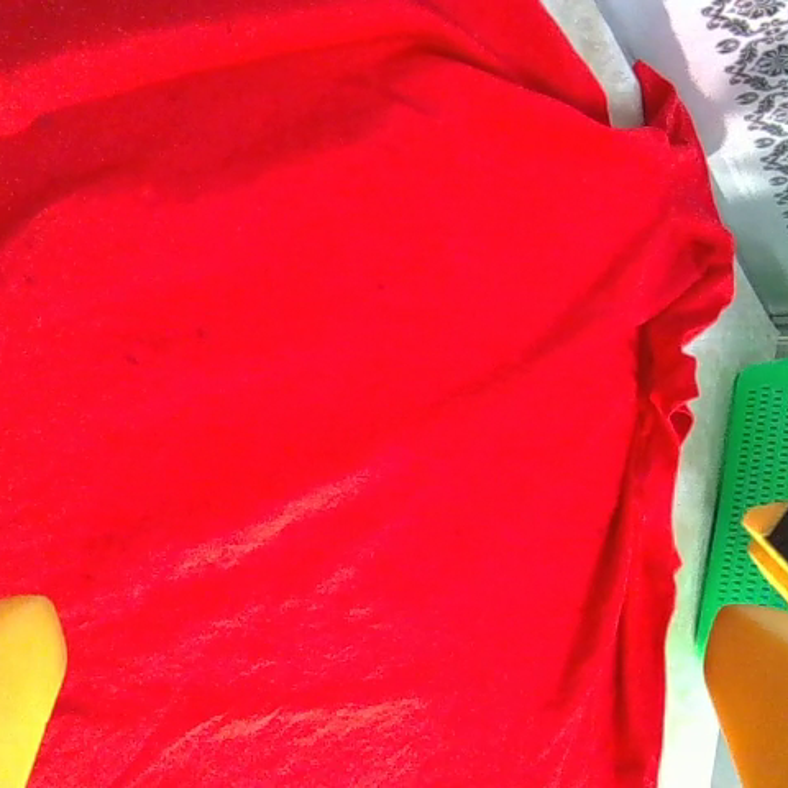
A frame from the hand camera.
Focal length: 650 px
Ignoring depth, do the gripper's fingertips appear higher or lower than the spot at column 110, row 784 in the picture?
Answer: higher
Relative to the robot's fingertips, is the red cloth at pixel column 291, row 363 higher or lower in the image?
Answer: higher
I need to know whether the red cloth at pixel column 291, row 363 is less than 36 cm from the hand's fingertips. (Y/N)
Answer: Y
